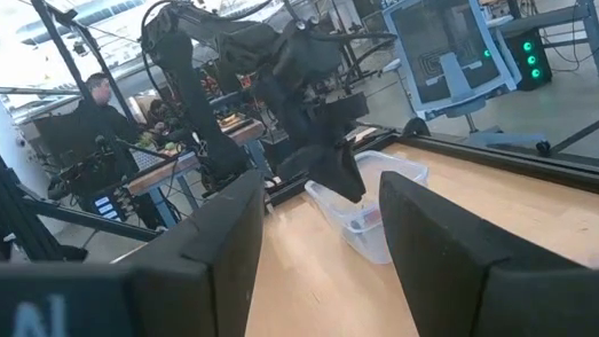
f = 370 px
The horizontal and vertical correction to target the container at (354, 218) is 2.4 inches to the right and 7.5 inches down.
The forward distance from the fingertips along the approach axis to the container at (354, 218) is 10.4 inches.
